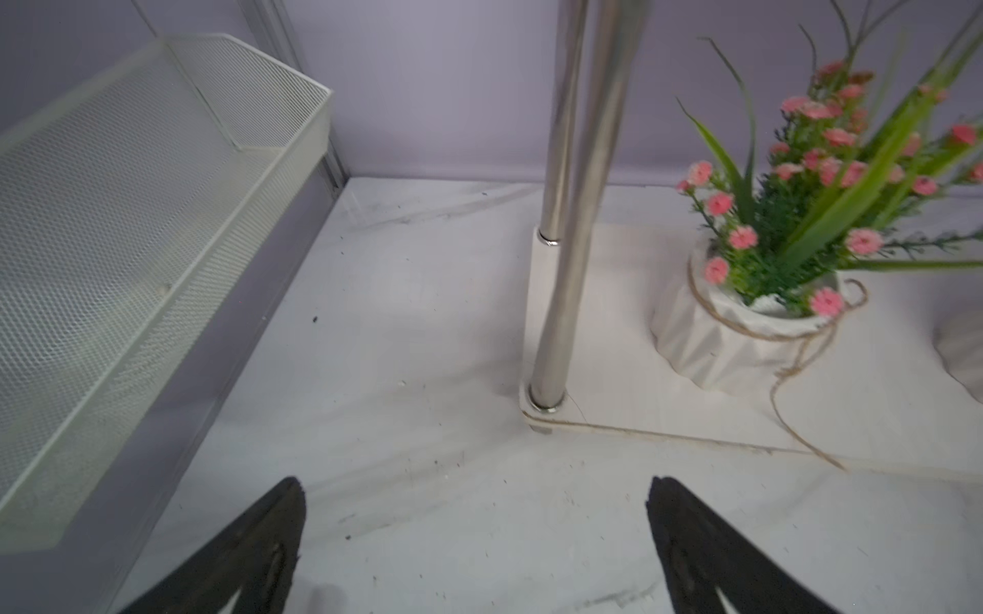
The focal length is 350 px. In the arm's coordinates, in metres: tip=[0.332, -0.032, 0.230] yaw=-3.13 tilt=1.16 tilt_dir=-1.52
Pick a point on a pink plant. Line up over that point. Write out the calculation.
Pink plant: pixel (865, 241)
Spot straight below the gripper: (505, 565)
Error right in the image ≈ 0.159 m
Error up in the image ≈ 0.087 m
Image right, in the arm's axes = (cos(yaw), sin(yaw)) = (cos(-3.13), sin(-3.13)) = (-1.000, -0.012)
Image up, in the arm's axes = (-sin(yaw), cos(yaw)) = (0.012, -1.000)
Move = error right × image right + error up × image up = 0.159 × (-1.000, -0.012) + 0.087 × (0.012, -1.000) = (-0.158, -0.089) m
Target = tip + move = (0.332, -0.032) + (-0.158, -0.089) = (0.174, -0.121) m
Distance to move = √((-0.158)² + (-0.089)²) = 0.181 m
Already lined up (within 0.02 m)? 0.181 ≥ 0.02, so no
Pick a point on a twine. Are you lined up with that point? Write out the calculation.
Twine: pixel (735, 327)
Spot straight below the gripper: (505, 565)
Error right in the image ≈ 0.146 m
Error up in the image ≈ 0.099 m
Image right, in the arm's axes = (cos(yaw), sin(yaw)) = (cos(-3.13), sin(-3.13)) = (-1.000, -0.012)
Image up, in the arm's axes = (-sin(yaw), cos(yaw)) = (0.012, -1.000)
Move = error right × image right + error up × image up = 0.146 × (-1.000, -0.012) + 0.099 × (0.012, -1.000) = (-0.145, -0.101) m
Target = tip + move = (0.332, -0.032) + (-0.145, -0.101) = (0.187, -0.133) m
Distance to move = √((-0.145)² + (-0.101)²) = 0.177 m
Lined up (within 0.02 m)? 0.177 ≥ 0.02, so no
